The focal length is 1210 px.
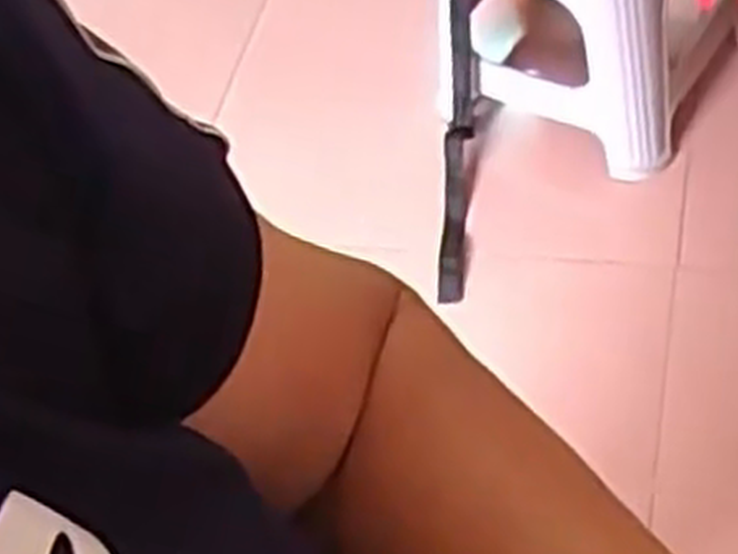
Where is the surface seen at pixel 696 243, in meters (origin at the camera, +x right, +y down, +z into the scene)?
(0.369, -0.038, 1.326)

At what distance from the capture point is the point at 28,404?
0.723ft

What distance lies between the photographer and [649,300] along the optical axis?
1327mm

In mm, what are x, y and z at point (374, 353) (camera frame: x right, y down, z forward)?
(3, 22, 358)

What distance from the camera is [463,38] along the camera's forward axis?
4.472 ft

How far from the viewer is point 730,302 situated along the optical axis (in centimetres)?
129.1

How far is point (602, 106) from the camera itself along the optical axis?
4.465ft

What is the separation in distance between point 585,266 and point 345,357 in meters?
1.05

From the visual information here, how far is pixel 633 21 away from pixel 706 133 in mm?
234

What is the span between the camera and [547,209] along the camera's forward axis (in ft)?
4.70

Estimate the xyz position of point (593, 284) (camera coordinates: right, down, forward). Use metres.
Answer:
(0.257, 0.008, 1.361)

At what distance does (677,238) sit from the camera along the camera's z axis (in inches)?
52.51

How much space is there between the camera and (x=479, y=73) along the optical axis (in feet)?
4.73

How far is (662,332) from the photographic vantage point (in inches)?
51.82

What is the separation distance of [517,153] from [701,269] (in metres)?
0.29

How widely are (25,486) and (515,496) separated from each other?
0.15 metres
